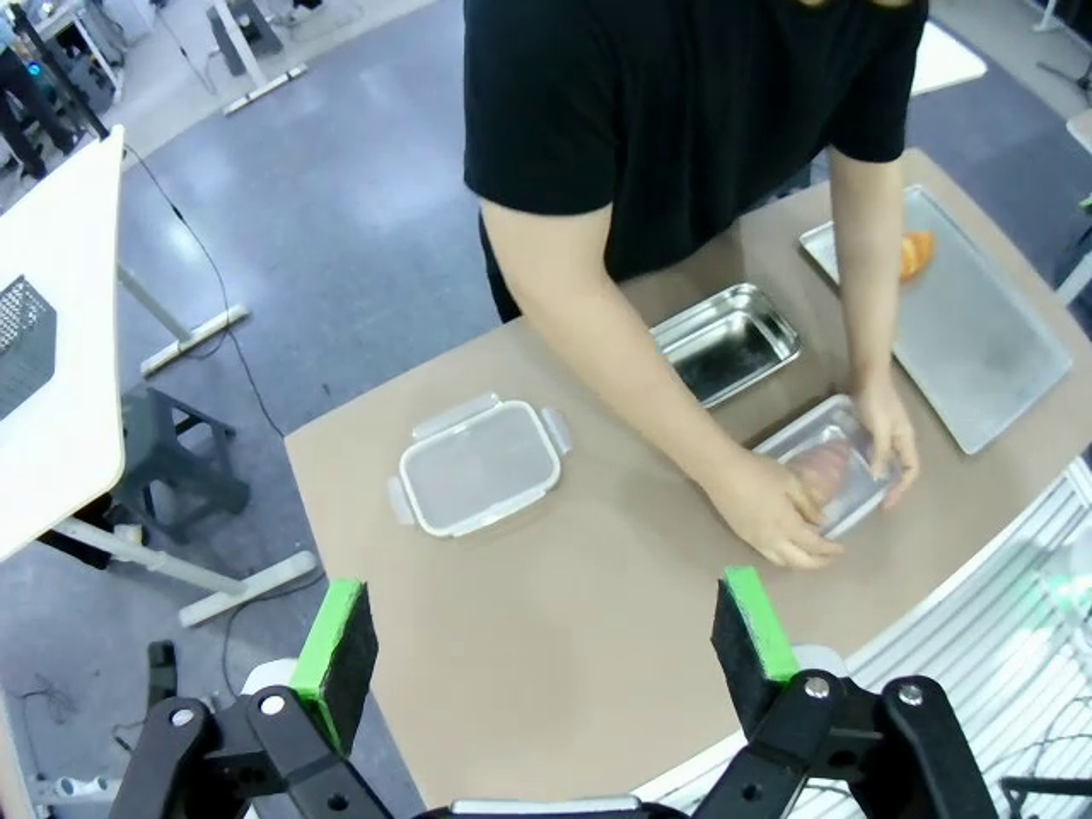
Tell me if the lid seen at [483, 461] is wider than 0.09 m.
Yes.

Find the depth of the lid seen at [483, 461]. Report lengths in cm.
76.1 cm.

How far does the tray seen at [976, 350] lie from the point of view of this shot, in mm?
756 mm.

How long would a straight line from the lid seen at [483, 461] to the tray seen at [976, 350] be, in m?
0.729 m.

